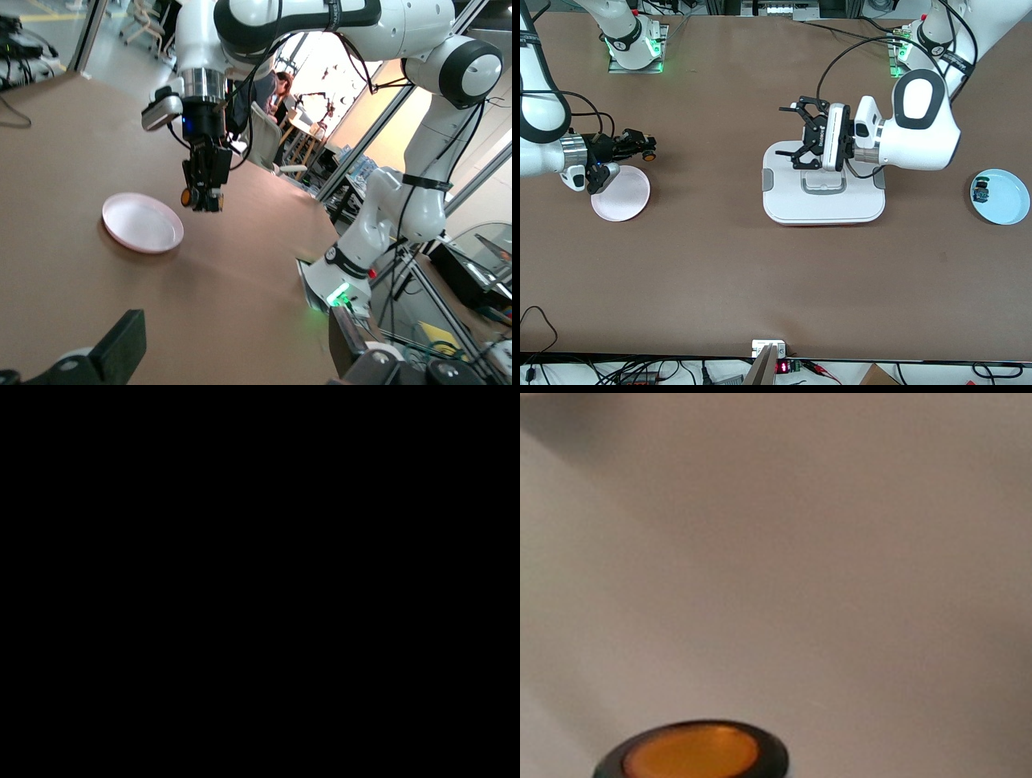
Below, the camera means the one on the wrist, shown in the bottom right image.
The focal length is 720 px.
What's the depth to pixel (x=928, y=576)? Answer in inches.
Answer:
13.1 inches
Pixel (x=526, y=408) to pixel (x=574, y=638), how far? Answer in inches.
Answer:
7.1 inches
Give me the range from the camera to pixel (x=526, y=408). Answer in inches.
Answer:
21.7 inches
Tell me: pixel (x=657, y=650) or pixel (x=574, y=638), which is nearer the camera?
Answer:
pixel (x=657, y=650)
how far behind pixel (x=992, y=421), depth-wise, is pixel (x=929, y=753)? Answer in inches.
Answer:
2.1 inches
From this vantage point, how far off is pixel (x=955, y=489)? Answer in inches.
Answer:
12.4 inches
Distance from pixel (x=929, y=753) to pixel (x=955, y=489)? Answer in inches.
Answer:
5.1 inches
